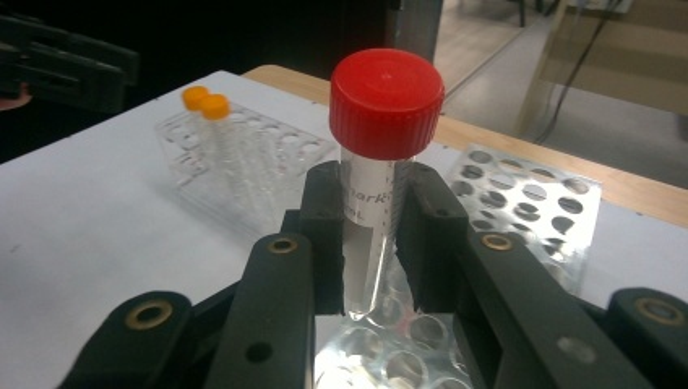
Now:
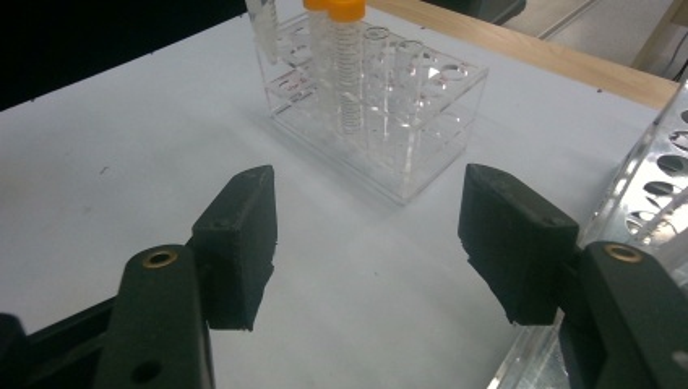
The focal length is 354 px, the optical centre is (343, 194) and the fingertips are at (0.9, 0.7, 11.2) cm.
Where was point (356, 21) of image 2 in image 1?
[224, 118]
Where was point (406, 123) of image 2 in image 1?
[268, 190]
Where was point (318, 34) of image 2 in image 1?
[200, 127]
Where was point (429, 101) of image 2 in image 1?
[288, 171]
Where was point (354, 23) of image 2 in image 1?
[223, 120]
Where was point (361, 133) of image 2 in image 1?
[245, 199]
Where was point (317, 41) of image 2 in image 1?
[200, 131]
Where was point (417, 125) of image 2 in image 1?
[279, 190]
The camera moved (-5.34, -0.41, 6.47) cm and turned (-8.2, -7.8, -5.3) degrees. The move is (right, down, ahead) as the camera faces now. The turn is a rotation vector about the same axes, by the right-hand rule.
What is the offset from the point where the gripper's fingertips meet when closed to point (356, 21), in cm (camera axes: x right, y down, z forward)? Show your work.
In image 1: (224, 118)
Lens distortion: small
With the camera's turn undone = (224, 118) rotated by (8.2, 7.8, 5.3) degrees = (281, 58)
Disparity in x = 281 - 356 = -75 px
Pixels from centre = 281 - 343 = -62 px
Depth = (focal length * move right - pixels from centre * move ahead) / disparity = (354 * (-5.34) - (-62) * 6.47) / (-75) = (-1890.36 - (-401.14)) / (-75) = -1489.22 / (-75) = 19.9 cm
Right of the camera = (x - centre x) * depth / focal length = (356 - 343) * 19.9 / 354 = 0.7 cm
Down from the camera = (y - centre y) * depth / focal length = (21 - 194) * 19.9 / 354 = -9.7 cm
From the fingertips = (right, down, depth) - fingertips = (0.7, -9.7, 19.9) - (0.9, 0.7, 11.2) = (-0.2, -10.4, 8.7) cm
Between the fingers? no
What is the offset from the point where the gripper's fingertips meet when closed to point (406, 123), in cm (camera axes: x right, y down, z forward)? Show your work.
In image 1: (268, 190)
Lens distortion: small
With the camera's turn undone = (268, 190) rotated by (8.2, 7.8, 5.3) degrees = (320, 135)
Disparity in x = 320 - 406 = -86 px
Pixels from centre = 320 - 343 = -23 px
Depth = (focal length * move right - pixels from centre * move ahead) / disparity = (354 * (-5.34) - (-23) * 6.47) / (-86) = (-1890.36 - (-148.81)) / (-86) = -1741.55 / (-86) = 20.3 cm
Right of the camera = (x - centre x) * depth / focal length = (406 - 343) * 20.3 / 354 = 3.6 cm
Down from the camera = (y - centre y) * depth / focal length = (123 - 194) * 20.3 / 354 = -4.1 cm
From the fingertips = (right, down, depth) - fingertips = (3.6, -4.1, 20.3) - (0.9, 0.7, 11.2) = (2.7, -4.8, 9.1) cm
Between the fingers? no
